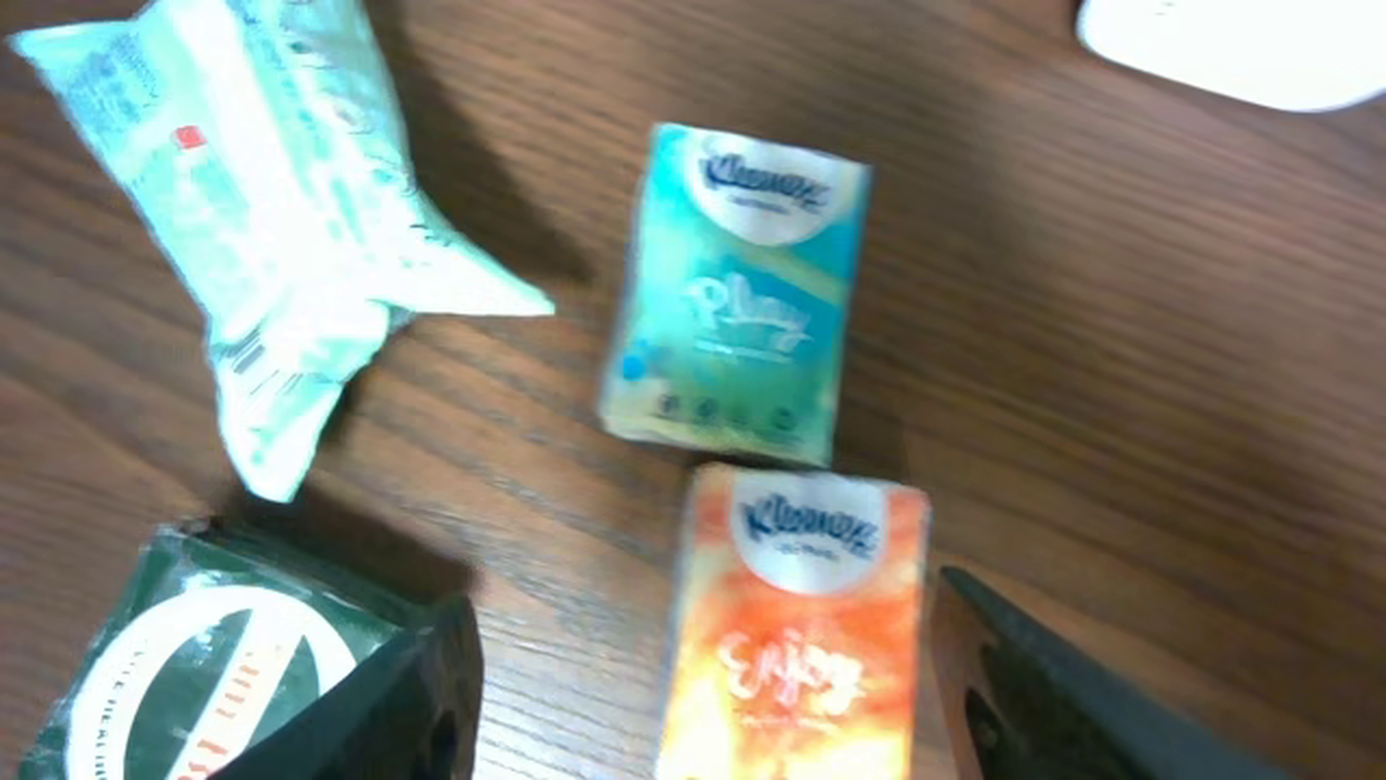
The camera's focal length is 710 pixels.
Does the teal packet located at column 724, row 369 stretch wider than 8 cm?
No.

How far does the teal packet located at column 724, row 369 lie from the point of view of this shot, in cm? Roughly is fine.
15 cm.

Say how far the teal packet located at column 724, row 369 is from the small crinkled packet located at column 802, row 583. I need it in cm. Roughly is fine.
5 cm.

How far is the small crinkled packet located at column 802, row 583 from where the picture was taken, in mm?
144 mm.

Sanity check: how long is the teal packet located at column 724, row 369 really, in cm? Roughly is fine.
7 cm.

